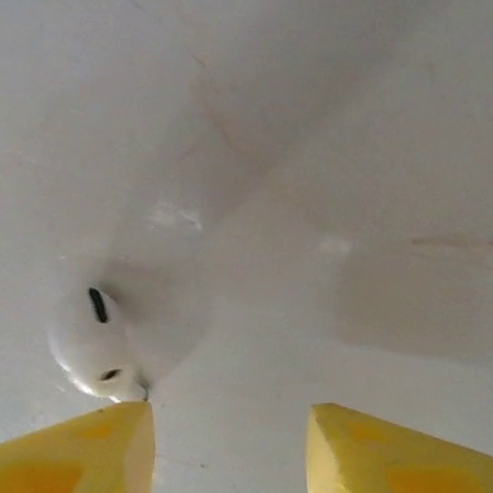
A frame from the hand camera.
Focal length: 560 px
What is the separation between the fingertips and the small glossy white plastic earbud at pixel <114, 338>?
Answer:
roughly 3.8 centimetres
